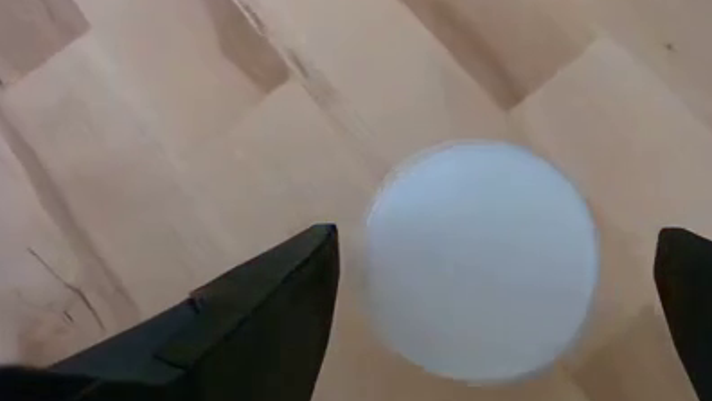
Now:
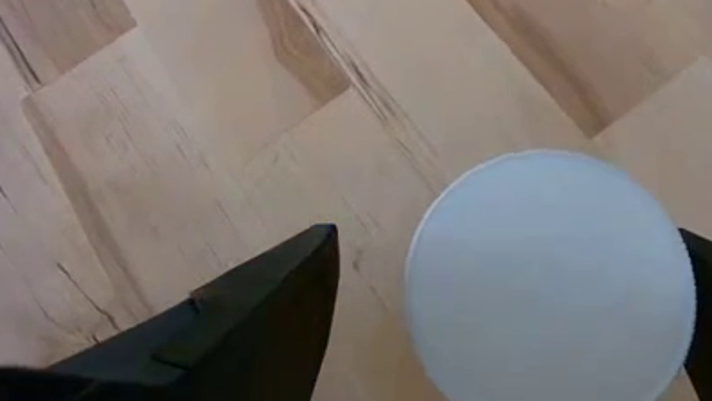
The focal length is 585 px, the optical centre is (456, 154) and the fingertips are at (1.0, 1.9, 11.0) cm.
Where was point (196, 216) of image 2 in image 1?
[158, 204]
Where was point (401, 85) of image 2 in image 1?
[339, 73]
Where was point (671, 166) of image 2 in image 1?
[579, 133]
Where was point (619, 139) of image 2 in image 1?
[533, 111]
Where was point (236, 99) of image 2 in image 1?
[187, 93]
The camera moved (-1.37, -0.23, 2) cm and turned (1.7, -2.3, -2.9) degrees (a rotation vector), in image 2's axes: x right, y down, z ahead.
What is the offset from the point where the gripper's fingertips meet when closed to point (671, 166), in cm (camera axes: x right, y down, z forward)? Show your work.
Same point in image 1: (579, 133)
Lens distortion: small
Corrected for the turn = (579, 133) rotated by (-1.7, 2.3, 2.9) degrees = (604, 157)
Disparity in x = 604 - 671 = -67 px
Pixels from centre = 604 - 456 = 148 px
Depth = (focal length × move right - pixels from centre × move ahead) / disparity = (585 × (-1.37) - 148 × 2) / (-67) = (-801.45 - 296) / (-67) = -1097.45 / (-67) = 16.4 cm
Right of the camera = (x - centre x) × depth / focal length = (671 - 456) × 16.4 / 585 = 6.0 cm
Down from the camera = (y - centre y) × depth / focal length = (166 - 154) × 16.4 / 585 = 0.3 cm
From the fingertips = (right, down, depth) - fingertips = (6.0, 0.3, 16.4) - (1.0, 1.9, 11.0) = (5.0, -1.6, 5.4) cm
Is that point where the fingertips would close? no
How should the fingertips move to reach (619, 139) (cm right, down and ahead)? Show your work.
Same point in image 1: (533, 111)
Lens distortion: small
Corrected for the turn = (533, 111) rotated by (-1.7, 2.3, 2.9) degrees = (559, 133)
Disparity in x = 559 - 619 = -60 px
Pixels from centre = 559 - 456 = 103 px
Depth = (focal length × move right - pixels from centre × move ahead) / disparity = (585 × (-1.37) - 103 × 2) / (-60) = (-801.45 - 206) / (-60) = -1007.45 / (-60) = 16.8 cm
Right of the camera = (x - centre x) × depth / focal length = (619 - 456) × 16.8 / 585 = 4.7 cm
Down from the camera = (y - centre y) × depth / focal length = (139 - 154) × 16.8 / 585 = -0.4 cm
From the fingertips = (right, down, depth) - fingertips = (4.7, -0.4, 16.8) - (1.0, 1.9, 11.0) = (3.7, -2.3, 5.8) cm
Is that point where the fingertips would close? no
